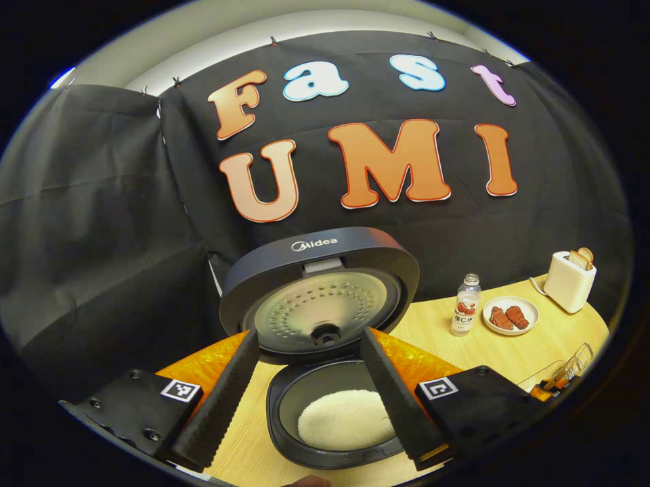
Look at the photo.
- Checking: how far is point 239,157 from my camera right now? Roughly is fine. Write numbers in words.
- Twenty-nine inches
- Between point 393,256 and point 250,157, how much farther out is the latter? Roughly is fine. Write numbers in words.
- Twenty-one inches
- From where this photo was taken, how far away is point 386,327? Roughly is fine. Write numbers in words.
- Twelve inches
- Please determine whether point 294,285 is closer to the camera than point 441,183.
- Yes
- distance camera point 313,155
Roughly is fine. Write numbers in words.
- Twenty-seven inches
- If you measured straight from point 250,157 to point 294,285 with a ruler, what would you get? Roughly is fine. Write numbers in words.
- Twenty-nine inches
